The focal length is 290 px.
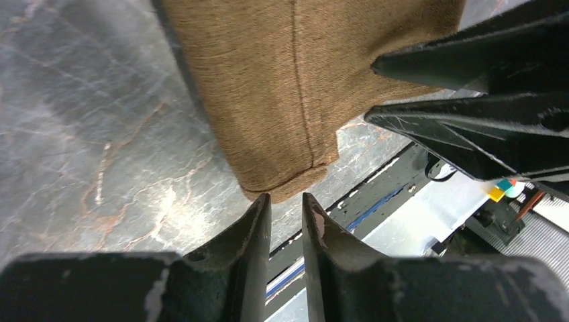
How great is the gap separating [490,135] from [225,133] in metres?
0.13

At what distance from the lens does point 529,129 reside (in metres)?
0.12

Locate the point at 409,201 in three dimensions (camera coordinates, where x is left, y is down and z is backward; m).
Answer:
(-0.163, 0.053, -0.392)

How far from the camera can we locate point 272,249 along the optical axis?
0.25 m

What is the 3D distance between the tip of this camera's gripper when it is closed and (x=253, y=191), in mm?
19

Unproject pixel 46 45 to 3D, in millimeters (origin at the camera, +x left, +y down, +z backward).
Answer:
(75, -36, -89)

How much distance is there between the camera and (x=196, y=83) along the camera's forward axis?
118 mm

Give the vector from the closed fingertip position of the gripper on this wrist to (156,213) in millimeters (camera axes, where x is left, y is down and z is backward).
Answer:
(69, 9, -5)

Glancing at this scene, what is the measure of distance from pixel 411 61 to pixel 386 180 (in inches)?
6.78

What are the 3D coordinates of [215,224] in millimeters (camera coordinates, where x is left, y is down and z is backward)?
(48, 40, -188)

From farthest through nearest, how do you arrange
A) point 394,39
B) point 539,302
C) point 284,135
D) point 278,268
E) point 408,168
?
1. point 408,168
2. point 278,268
3. point 394,39
4. point 284,135
5. point 539,302

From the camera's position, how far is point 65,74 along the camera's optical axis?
0.316 ft

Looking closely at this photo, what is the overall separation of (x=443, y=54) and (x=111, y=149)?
0.533 ft

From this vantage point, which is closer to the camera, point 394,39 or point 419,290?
point 419,290

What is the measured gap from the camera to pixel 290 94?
0.14 m

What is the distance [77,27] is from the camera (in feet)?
0.30

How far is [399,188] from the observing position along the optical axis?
13.28 inches

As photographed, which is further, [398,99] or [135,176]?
[398,99]

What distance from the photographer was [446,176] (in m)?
0.35

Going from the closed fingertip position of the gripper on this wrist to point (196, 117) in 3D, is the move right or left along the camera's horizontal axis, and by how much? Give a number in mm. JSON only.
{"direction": "left", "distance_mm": 41}

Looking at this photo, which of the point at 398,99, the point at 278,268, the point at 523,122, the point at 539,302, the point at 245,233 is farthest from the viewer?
the point at 278,268

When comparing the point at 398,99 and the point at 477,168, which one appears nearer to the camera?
the point at 477,168

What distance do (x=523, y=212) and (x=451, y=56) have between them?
139.30 inches

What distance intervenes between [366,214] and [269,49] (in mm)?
248

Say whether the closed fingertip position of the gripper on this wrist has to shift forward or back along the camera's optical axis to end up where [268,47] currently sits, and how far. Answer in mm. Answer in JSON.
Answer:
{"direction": "back", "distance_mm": 25}

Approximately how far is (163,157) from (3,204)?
0.193ft

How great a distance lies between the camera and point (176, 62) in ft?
0.38
